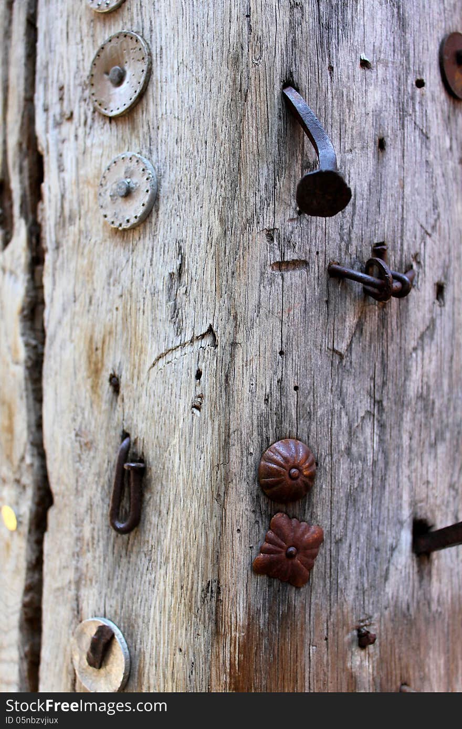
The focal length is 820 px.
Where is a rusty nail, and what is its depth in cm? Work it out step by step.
Pixel: (327, 177)
Edges: (290, 86), (331, 216)
Apparent span = √((331 - 290)² + (216 - 86)²) = 136 px
Physical span ≈ 6.0 cm
Distance = focal length · physical span / apparent span = 820 · 6.0 / 136 = 36.2 cm
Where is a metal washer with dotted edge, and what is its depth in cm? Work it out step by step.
Pixel: (119, 73)
Edges: (106, 116), (132, 31)
Apparent span = √((132 - 106)² + (116 - 31)²) = 89 px
Physical span ≈ 4.6 cm
Distance = focal length · physical span / apparent span = 820 · 4.6 / 89 = 42.4 cm
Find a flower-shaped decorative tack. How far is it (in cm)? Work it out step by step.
Pixel: (289, 550)
Edges: (274, 577), (304, 521)
Apparent span = √((304 - 274)² + (577 - 521)²) = 64 px
Physical span ≈ 3.0 cm
Distance = focal length · physical span / apparent span = 820 · 3.0 / 64 = 38.4 cm
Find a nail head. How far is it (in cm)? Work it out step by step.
Pixel: (127, 191)
Edges: (119, 229), (135, 152)
Apparent span = √((135 - 119)² + (229 - 152)²) = 79 px
Physical span ≈ 4.0 cm
Distance = focal length · physical span / apparent span = 820 · 4.0 / 79 = 41.5 cm
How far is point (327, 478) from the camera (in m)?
0.40
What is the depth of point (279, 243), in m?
0.40
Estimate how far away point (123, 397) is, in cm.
41.9
